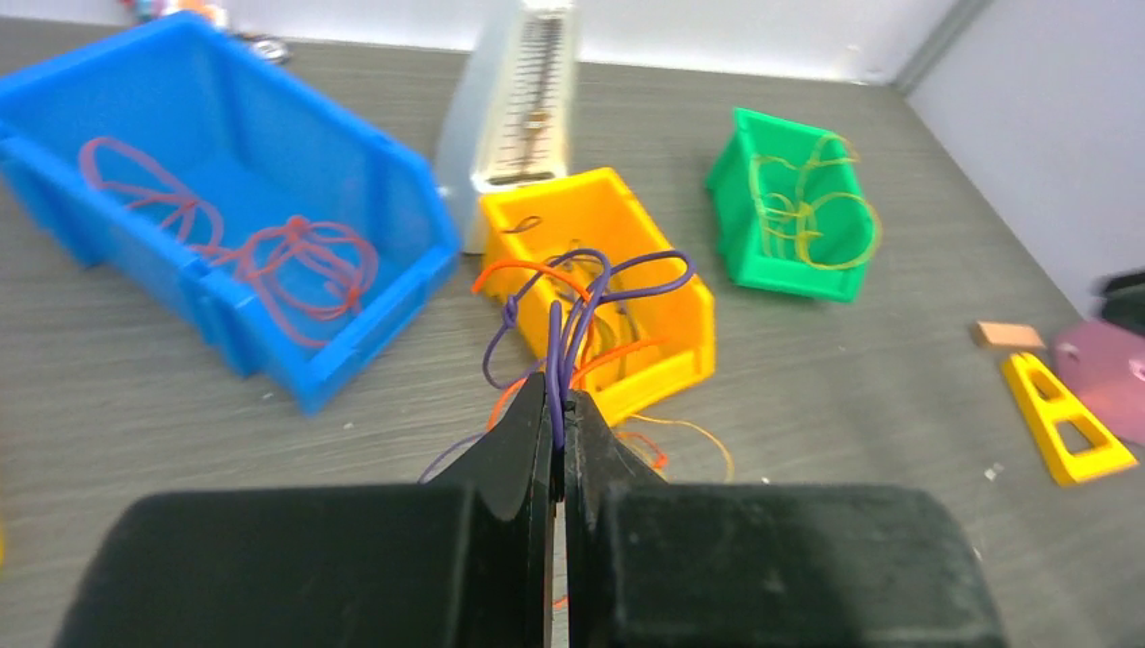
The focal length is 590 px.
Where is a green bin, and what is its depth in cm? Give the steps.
Pixel: (801, 232)
Opposite edges: (706, 187), (880, 233)
Size in the image = sqrt((880 - 706)^2 + (233 - 187)^2) = 180 px
True size ≈ 17.2 cm
Distance = focal length * true size / size in the image = 590 * 17.2 / 180 = 56.4 cm
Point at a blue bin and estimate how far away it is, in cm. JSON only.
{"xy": [165, 88], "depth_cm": 39.2}
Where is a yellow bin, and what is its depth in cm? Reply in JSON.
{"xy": [570, 212], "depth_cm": 48.1}
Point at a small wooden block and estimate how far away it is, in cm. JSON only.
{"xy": [995, 336], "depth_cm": 59.6}
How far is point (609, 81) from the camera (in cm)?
67.7
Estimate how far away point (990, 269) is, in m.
0.680
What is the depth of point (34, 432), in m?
0.334
